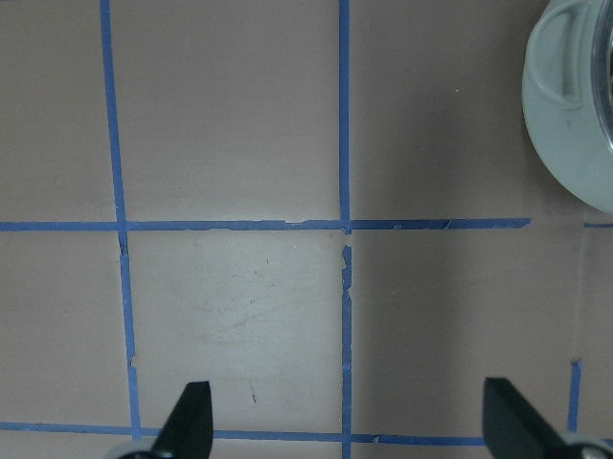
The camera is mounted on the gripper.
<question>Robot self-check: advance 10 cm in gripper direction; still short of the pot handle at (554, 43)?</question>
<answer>yes</answer>
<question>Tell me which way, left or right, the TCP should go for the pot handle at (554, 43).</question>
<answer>right</answer>
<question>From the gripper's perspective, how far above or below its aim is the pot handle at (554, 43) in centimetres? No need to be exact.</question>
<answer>18 cm up</answer>
